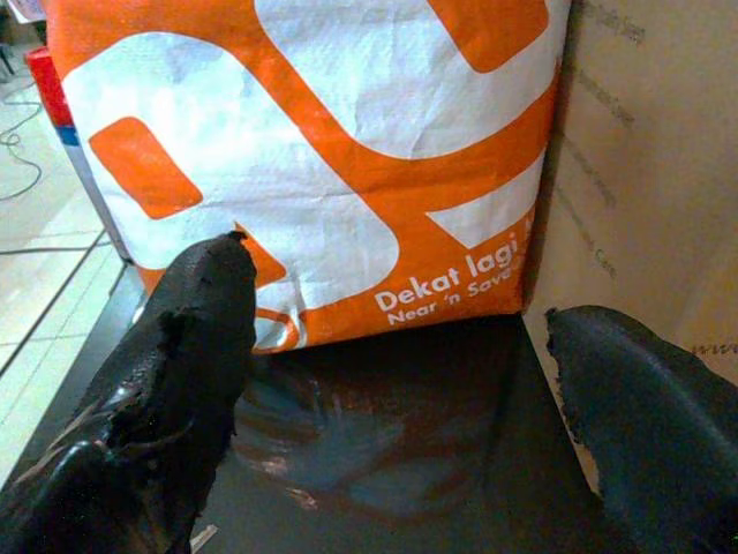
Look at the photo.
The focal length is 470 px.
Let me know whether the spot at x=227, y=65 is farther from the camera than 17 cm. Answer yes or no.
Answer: yes
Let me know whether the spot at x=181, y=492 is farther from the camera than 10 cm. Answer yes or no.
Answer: no
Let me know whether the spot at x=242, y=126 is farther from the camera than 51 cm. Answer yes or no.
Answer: no
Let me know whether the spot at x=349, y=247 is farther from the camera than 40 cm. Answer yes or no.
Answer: no
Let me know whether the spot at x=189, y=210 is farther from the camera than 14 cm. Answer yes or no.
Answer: yes
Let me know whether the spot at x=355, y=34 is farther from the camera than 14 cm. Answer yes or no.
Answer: yes
